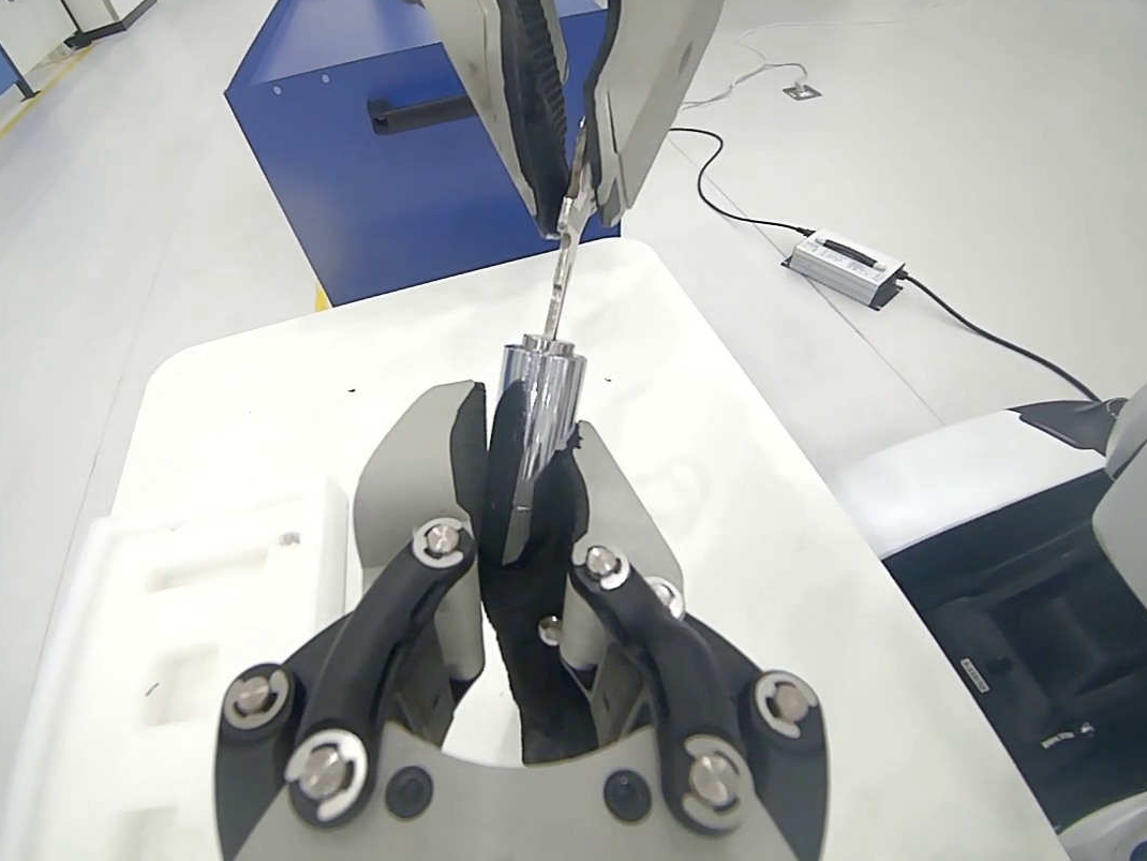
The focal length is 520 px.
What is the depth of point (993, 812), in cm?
25.7
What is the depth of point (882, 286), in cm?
128.2
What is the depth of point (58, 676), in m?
0.334
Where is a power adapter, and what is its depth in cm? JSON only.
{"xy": [858, 271], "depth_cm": 130.6}
